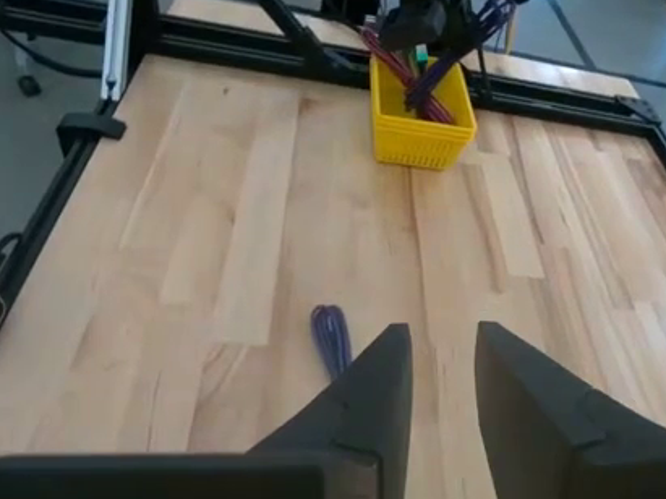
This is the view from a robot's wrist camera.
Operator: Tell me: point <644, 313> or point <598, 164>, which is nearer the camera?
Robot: point <644, 313>
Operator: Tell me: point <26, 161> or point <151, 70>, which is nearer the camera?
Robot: point <151, 70>
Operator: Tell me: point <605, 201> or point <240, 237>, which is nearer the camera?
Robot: point <240, 237>
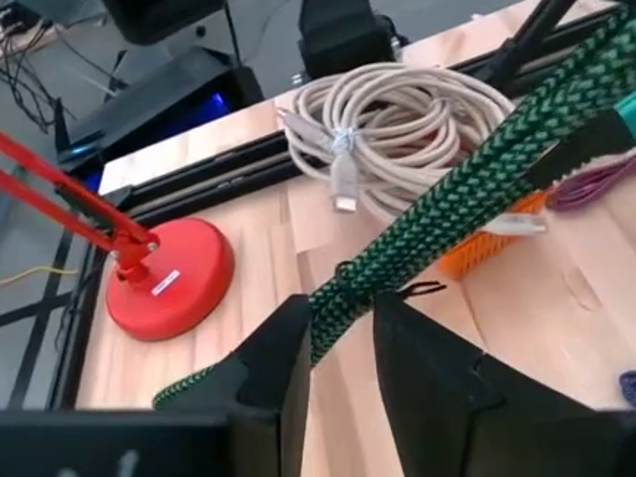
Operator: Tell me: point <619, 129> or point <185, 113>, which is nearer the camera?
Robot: point <619, 129>
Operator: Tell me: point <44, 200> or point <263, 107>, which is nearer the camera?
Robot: point <44, 200>
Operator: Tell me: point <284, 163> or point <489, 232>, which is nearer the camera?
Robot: point <489, 232>
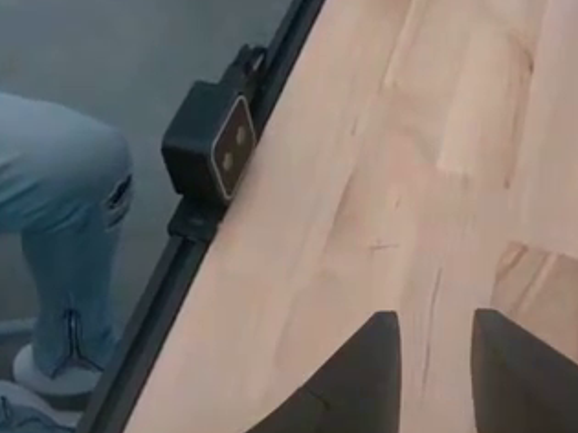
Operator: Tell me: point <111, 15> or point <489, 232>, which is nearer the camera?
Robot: point <489, 232>
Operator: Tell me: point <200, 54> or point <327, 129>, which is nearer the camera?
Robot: point <327, 129>
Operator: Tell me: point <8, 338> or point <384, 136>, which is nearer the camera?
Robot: point <384, 136>
